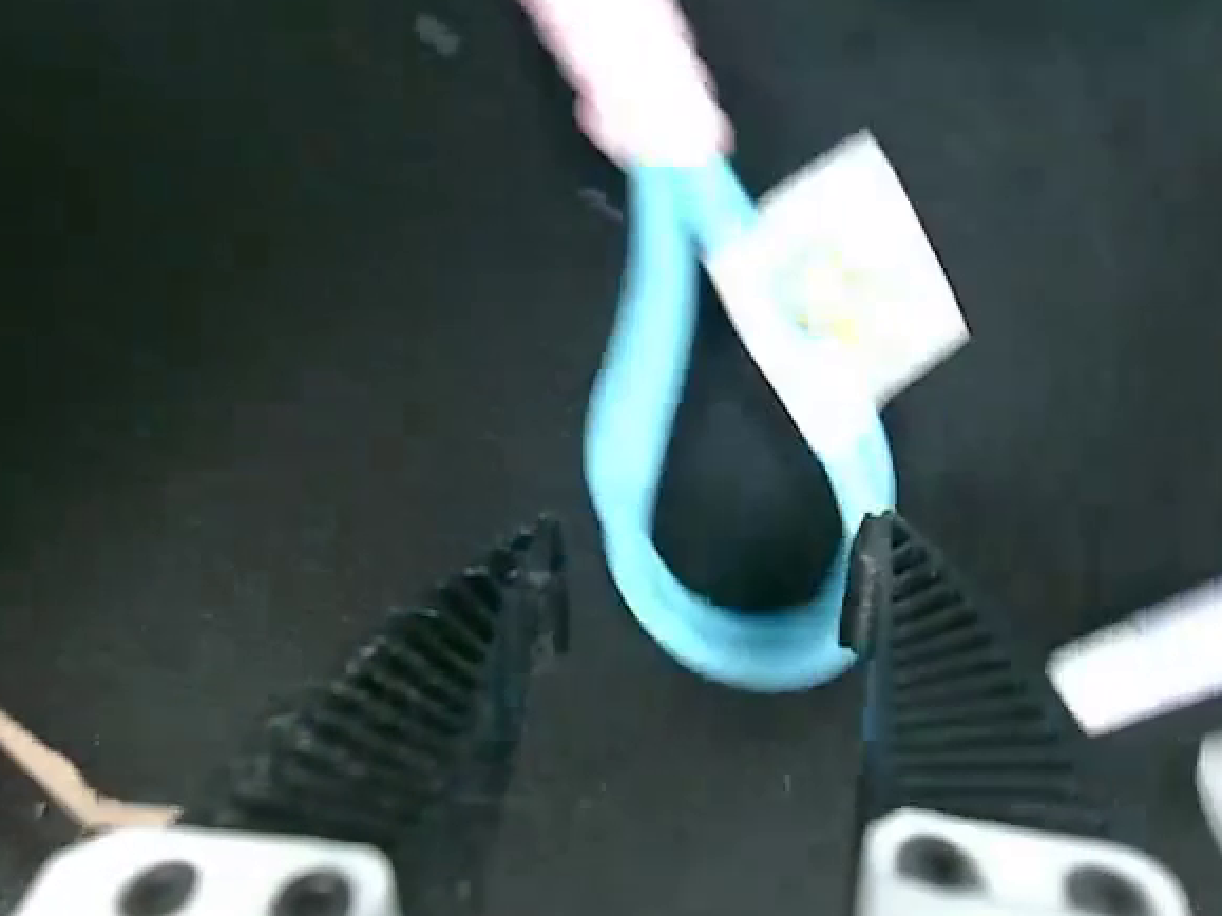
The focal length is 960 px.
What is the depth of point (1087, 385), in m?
0.150
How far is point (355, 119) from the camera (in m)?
0.137
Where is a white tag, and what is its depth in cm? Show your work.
Location: (834, 290)
Edges: (774, 187), (904, 388)
Apparent span = sqrt((904 - 774)^2 + (388 - 187)^2) = 239 px
Physical span: about 3.8 cm
Depth = focal length * physical span / apparent span = 960 * 3.8 / 239 = 15.3 cm
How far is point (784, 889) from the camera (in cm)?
19.8
